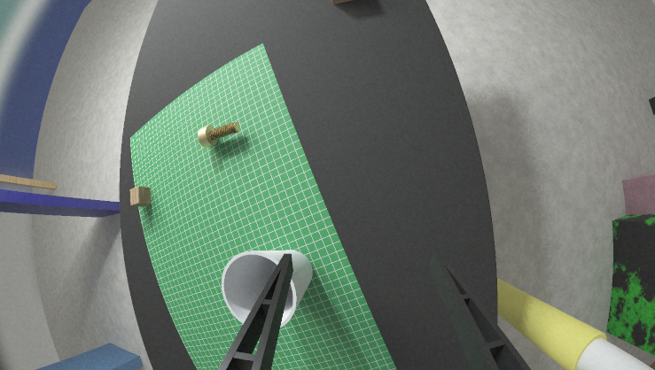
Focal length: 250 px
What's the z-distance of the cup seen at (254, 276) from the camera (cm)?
26cm
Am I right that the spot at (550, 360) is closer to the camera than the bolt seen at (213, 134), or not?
No
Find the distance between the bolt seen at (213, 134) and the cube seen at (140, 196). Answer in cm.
18cm
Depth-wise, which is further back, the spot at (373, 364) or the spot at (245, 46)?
The spot at (245, 46)
